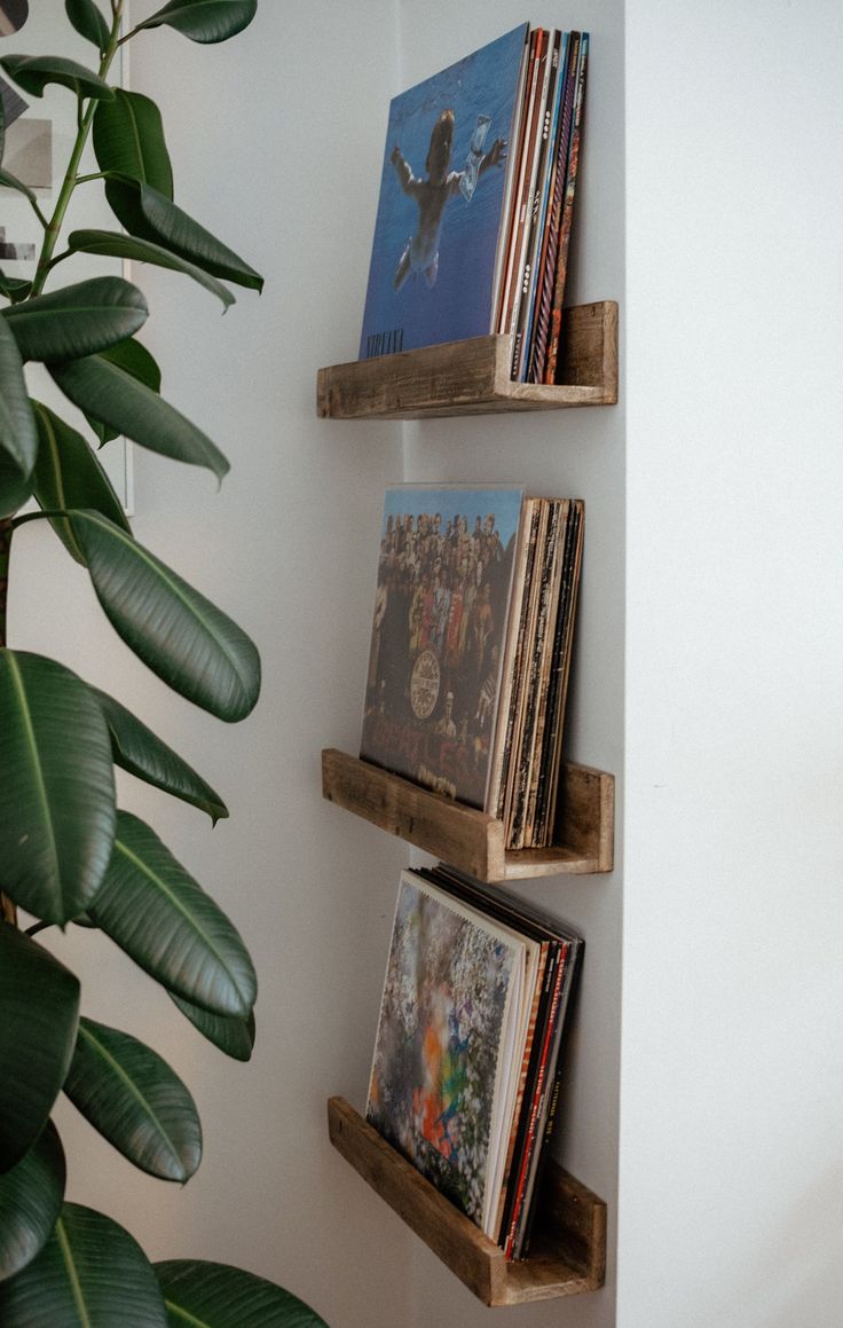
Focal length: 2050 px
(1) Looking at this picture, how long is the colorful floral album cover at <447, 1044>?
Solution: Approx. 0.30 meters.
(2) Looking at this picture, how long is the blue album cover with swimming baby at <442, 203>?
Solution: Approx. 0.29 meters.
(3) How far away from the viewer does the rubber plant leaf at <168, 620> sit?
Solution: Approx. 1.47 meters.
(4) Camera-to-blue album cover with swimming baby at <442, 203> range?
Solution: Approx. 1.91 meters.
